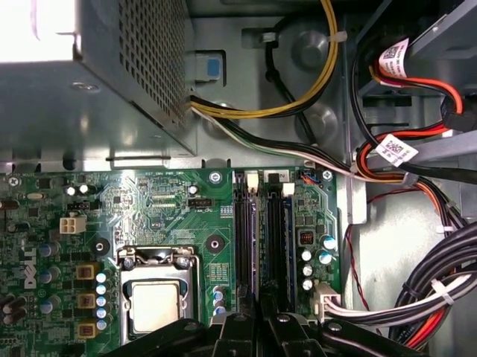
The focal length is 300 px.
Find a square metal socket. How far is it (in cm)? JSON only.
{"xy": [153, 305], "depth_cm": 18.4}
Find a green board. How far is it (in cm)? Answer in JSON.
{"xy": [150, 201], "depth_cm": 19.2}
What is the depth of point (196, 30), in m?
0.207
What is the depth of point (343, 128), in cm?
20.1
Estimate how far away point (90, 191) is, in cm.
19.1
